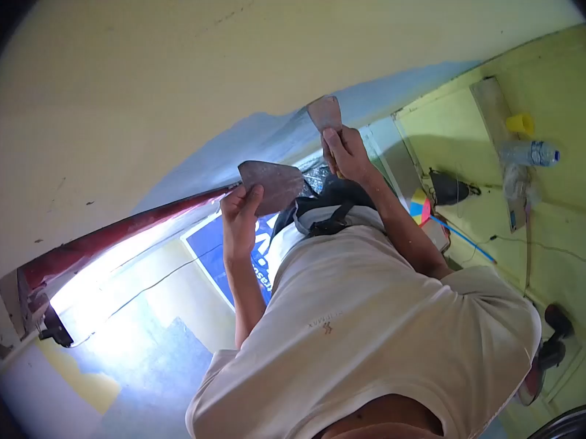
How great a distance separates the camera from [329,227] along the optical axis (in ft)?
1.43

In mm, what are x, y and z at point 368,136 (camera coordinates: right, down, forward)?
(683, -757, 1876)

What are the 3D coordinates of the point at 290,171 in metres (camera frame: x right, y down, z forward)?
(-0.005, -0.081, 0.373)

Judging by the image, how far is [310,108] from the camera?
30.6 centimetres

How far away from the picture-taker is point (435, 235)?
5.825ft

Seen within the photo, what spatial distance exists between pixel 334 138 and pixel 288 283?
24.0 centimetres

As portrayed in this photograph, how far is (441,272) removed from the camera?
36.8cm

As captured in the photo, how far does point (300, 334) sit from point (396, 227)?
0.900 feet

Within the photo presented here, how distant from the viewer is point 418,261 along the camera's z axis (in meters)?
0.38

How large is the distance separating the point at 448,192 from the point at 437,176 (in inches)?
7.89

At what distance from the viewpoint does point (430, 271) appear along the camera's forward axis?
37.6 centimetres

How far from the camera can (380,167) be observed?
191.5 cm

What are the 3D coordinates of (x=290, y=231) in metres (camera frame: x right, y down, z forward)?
(-0.006, 0.029, 0.526)

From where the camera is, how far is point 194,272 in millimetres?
2079

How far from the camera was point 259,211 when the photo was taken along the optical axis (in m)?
0.39
